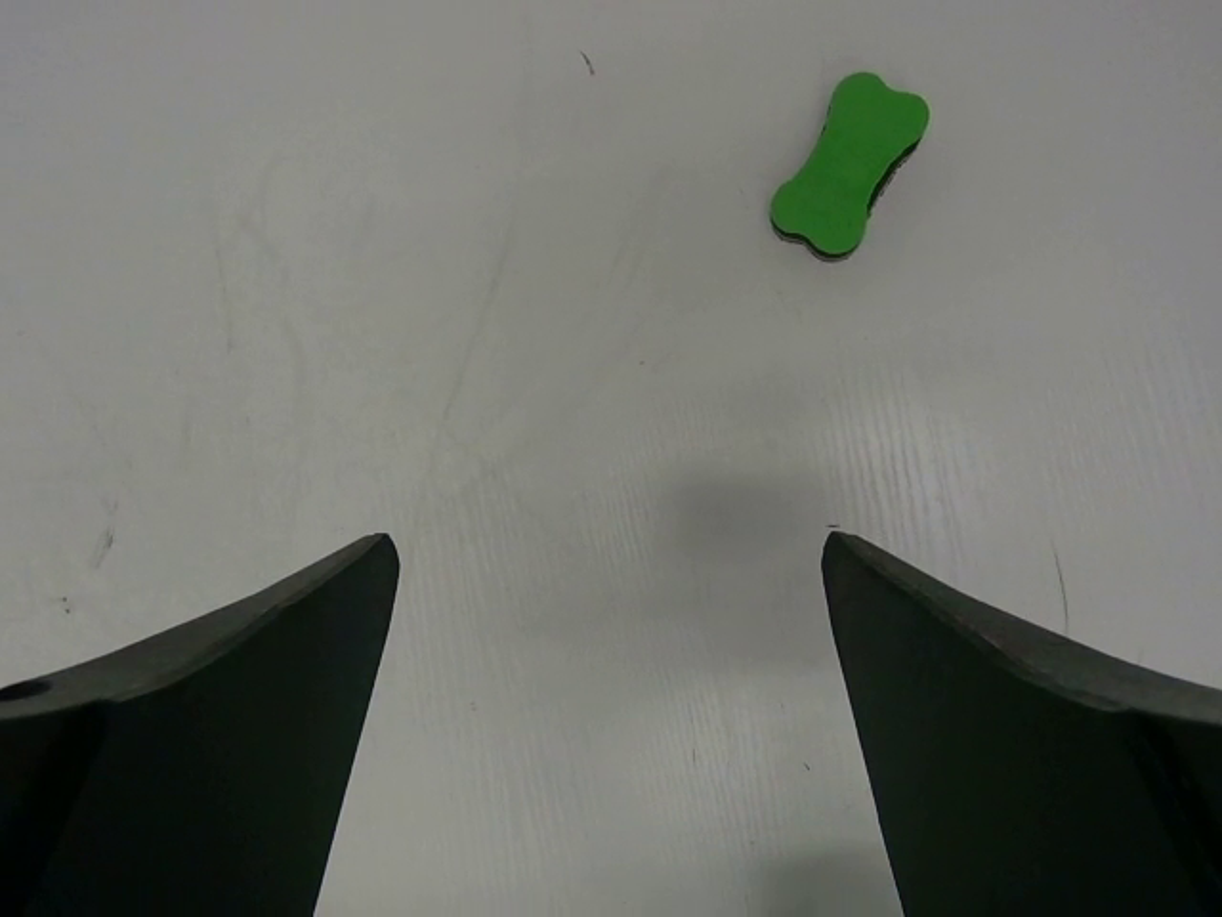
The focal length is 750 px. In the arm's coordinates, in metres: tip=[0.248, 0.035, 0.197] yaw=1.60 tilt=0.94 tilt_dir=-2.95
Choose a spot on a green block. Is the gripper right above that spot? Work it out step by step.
Green block: at (875, 125)
Where the gripper would land: (701, 524)
Gap right in the picture ≈ 0.075 m
Gap up in the picture ≈ 0.164 m
Picture right, in the arm's axes = (cos(yaw), sin(yaw)) = (cos(1.60), sin(1.60)) = (-0.029, 1.000)
Picture up, in the arm's axes = (-sin(yaw), cos(yaw)) = (-1.000, -0.029)
Move = gap right × picture right + gap up × picture up = 0.075 × (-0.029, 1.000) + 0.164 × (-1.000, -0.029) = (-0.166, 0.070) m
Target = tip + move = (0.248, 0.035) + (-0.166, 0.070) = (0.082, 0.105) m
Distance to move = √((-0.166)² + 0.070²) = 0.180 m
Lined up (within 0.02 m)? 0.180 ≥ 0.02, so no
